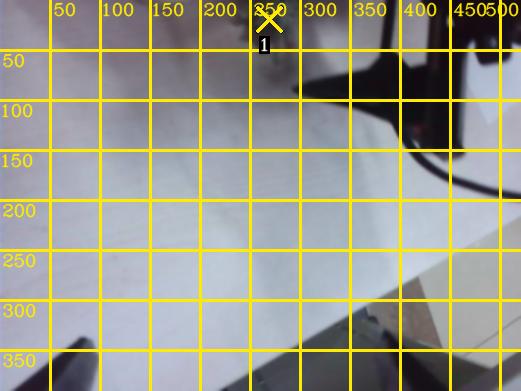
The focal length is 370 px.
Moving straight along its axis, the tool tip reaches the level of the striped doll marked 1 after 20.3 centimetres.
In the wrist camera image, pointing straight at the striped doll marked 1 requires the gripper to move up.
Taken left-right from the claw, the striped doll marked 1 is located 0.8 centimetres right.
